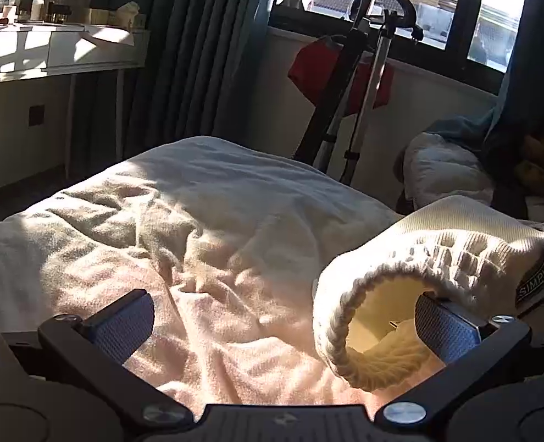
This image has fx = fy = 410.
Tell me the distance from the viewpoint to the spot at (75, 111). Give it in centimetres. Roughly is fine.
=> about 171 centimetres
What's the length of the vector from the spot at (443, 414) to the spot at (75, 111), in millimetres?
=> about 1974 millimetres
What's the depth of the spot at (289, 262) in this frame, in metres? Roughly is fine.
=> about 0.39 metres
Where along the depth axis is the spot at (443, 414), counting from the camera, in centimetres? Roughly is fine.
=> about 6 centimetres
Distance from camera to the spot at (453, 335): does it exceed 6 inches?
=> no
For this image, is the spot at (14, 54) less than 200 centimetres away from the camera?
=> yes
